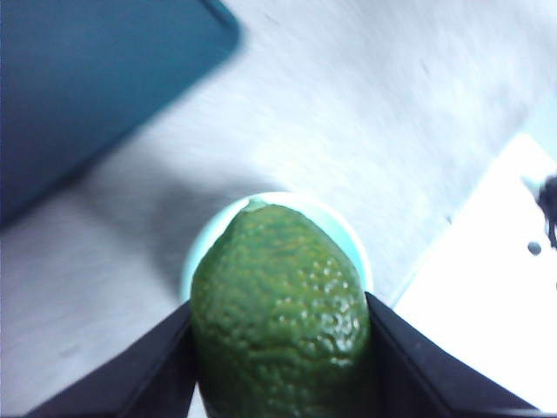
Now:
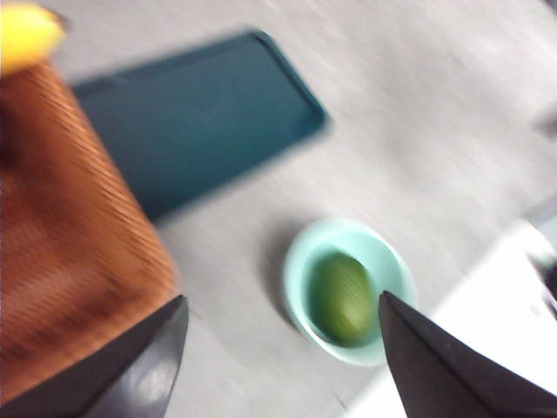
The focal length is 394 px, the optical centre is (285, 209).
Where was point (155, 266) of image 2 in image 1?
out of view
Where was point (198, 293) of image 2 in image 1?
[67, 321]
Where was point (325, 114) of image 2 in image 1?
[239, 24]
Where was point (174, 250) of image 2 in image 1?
[20, 266]
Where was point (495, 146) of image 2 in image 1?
[481, 39]
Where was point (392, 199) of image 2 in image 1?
[345, 136]
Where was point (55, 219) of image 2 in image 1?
out of view
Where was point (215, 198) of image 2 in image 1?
[77, 177]
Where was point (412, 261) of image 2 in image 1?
[377, 216]
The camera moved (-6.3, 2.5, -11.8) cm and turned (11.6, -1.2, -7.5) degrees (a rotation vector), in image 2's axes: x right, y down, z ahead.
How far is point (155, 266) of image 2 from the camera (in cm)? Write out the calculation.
Match in image 1: out of view, so can't triangulate
Estimated depth ~ 28.5 cm
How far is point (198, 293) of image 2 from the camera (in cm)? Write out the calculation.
Match in image 1: (67, 321)
Lens distortion: small
Without the rotation = (67, 321) rotated by (-11.6, 1.2, 7.5) degrees = (43, 379)
Parallax in x = 43 - 198 = -155 px
Pixels from centre = 43 - 285 = -242 px
Depth = (focal length * move right - pixels from centre * move ahead) / parallax = (394 * (-6.3) - (-242) * (-11.8)) / (-155) = (-2482.2 - 2855.6) / (-155) = -5337.8 / (-155) = 34.4 cm
